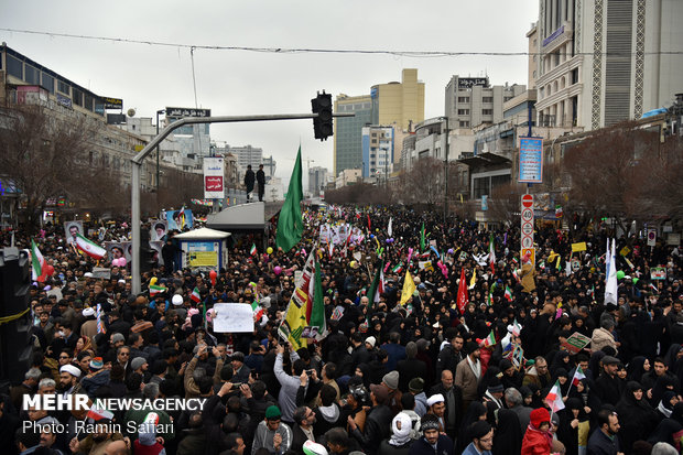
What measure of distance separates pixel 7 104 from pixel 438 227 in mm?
29203

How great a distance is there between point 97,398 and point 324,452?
259 centimetres

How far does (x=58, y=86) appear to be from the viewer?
61.2 m

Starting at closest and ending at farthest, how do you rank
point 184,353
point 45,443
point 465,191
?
point 45,443 → point 184,353 → point 465,191

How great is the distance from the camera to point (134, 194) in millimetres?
10758

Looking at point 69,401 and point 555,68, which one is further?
point 555,68

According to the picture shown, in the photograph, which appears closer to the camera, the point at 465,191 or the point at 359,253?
the point at 359,253

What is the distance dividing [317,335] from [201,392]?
2980mm

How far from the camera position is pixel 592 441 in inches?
213

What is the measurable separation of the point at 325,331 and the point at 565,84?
200ft

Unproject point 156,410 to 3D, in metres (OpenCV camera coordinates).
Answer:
(-1.82, 1.81, 5.48)

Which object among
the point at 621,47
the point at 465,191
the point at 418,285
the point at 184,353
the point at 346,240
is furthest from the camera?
the point at 465,191

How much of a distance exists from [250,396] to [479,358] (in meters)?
3.42

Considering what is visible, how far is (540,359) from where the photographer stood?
7.05m

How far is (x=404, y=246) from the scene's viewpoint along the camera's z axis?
27.7 metres

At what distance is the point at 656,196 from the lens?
24406mm

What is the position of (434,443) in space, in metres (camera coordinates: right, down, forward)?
(0.81, 1.88, 4.82)

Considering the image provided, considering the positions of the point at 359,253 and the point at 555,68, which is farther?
the point at 555,68

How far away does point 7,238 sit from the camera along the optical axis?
2870 centimetres

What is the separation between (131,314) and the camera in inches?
373

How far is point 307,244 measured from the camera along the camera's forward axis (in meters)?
28.5

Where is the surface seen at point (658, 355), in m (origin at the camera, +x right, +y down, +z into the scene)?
(5.41, 2.18, 9.48)

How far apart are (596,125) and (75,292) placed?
2200 inches
